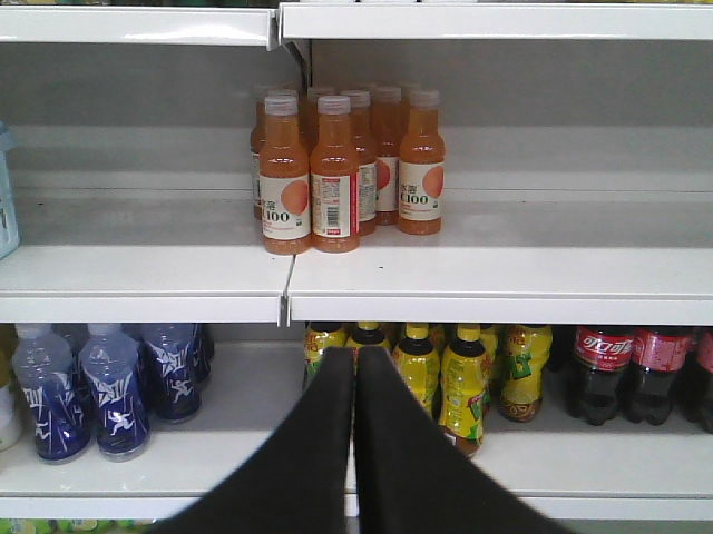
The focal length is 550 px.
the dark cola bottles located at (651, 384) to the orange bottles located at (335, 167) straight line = 57.7 cm
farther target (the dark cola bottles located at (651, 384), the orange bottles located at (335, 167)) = the dark cola bottles
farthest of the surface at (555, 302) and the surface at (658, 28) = the surface at (555, 302)
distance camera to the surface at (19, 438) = 82.4 cm
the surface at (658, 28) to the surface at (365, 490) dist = 56.1 cm
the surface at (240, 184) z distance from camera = 93.7 cm
